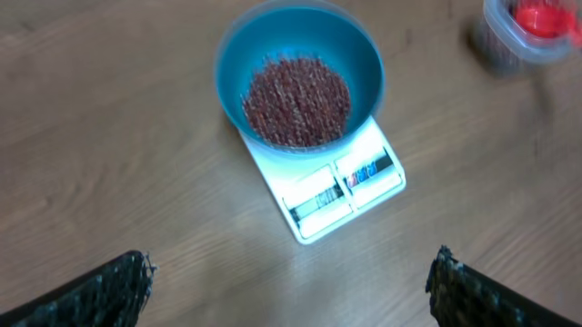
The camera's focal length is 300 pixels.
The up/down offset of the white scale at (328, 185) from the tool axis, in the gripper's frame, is 10.3 cm down.
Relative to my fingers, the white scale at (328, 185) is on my right.
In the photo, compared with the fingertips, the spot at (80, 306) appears lower.
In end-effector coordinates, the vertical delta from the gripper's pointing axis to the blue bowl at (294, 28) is 6.4 cm up.
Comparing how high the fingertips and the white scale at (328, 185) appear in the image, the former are lower.
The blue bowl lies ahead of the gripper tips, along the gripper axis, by 29.6 cm.
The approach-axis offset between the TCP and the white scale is 23.1 cm.
